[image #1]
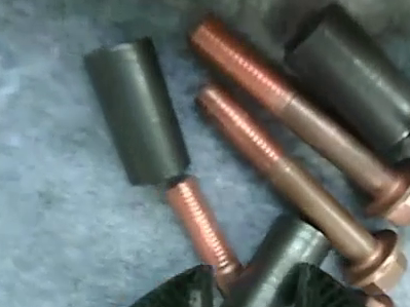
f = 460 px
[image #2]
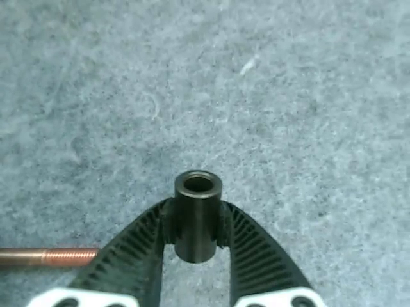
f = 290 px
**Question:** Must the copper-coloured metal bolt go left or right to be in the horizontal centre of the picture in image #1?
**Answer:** left

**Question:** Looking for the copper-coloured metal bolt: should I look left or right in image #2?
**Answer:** left

